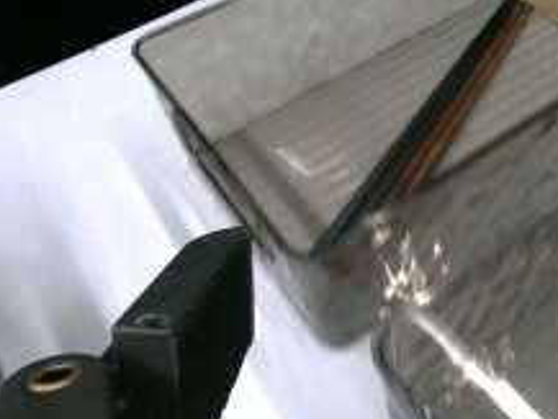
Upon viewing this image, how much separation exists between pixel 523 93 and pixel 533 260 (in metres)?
0.150

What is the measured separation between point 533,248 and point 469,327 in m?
0.039

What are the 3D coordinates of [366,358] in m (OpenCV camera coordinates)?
(0.038, 0.064, 0.234)

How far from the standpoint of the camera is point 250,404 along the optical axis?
0.766 feet

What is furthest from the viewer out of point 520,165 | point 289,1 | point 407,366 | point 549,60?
point 549,60

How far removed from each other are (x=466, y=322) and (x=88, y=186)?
22.9cm

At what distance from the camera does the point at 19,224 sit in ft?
1.067

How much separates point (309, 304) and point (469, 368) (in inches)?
2.83

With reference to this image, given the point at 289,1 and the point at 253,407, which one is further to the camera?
the point at 289,1

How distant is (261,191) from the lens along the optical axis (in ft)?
0.993

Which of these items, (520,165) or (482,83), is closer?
(520,165)

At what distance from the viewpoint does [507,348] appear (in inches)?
8.70

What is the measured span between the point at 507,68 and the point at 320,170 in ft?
0.435

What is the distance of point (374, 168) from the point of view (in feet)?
0.961

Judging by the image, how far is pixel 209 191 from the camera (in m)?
0.311

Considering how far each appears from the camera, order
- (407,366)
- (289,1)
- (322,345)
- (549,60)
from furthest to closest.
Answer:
(549,60)
(289,1)
(322,345)
(407,366)

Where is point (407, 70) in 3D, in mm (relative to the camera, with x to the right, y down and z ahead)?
(79, -85, 336)

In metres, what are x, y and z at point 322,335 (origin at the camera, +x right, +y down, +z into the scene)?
(0.019, 0.054, 0.236)

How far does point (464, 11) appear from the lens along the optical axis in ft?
1.183

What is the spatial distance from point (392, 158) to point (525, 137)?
0.099 meters

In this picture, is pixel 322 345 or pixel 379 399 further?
pixel 322 345

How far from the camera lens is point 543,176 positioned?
231 millimetres

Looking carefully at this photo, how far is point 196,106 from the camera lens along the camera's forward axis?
312 millimetres
